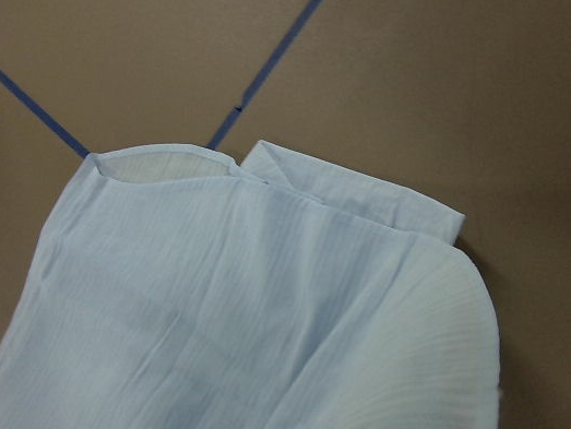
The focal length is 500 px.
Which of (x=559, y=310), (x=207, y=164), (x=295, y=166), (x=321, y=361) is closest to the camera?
(x=559, y=310)

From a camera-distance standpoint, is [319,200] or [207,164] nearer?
[319,200]

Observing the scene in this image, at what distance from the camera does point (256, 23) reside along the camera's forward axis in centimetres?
46.8

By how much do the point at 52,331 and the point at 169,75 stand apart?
270mm

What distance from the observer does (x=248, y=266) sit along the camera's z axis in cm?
42.5

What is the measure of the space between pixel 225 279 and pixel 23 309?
0.226 m

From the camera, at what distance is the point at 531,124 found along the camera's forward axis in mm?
368

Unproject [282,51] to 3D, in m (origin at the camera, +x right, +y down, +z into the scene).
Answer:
(-0.003, -0.146, 0.453)

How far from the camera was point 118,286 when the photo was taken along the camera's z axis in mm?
467

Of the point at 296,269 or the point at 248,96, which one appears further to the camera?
the point at 248,96

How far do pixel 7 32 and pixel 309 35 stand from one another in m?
0.375

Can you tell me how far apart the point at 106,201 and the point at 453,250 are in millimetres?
324

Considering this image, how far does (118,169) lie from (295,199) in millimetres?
189

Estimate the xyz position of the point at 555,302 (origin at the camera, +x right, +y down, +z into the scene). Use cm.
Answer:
(18.5, 6.1, 34.3)

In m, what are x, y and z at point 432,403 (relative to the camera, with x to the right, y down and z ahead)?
(0.066, 0.085, 0.226)

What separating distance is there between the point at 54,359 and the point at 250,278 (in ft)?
0.707

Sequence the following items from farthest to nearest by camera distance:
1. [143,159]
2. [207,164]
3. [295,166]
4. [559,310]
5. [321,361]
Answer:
[143,159] → [207,164] → [295,166] → [321,361] → [559,310]

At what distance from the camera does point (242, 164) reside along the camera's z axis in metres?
0.442

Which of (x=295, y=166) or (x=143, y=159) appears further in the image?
(x=143, y=159)

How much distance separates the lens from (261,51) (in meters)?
0.461

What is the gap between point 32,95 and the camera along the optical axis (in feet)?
1.829

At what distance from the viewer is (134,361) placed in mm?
449

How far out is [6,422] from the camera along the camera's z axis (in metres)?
0.490
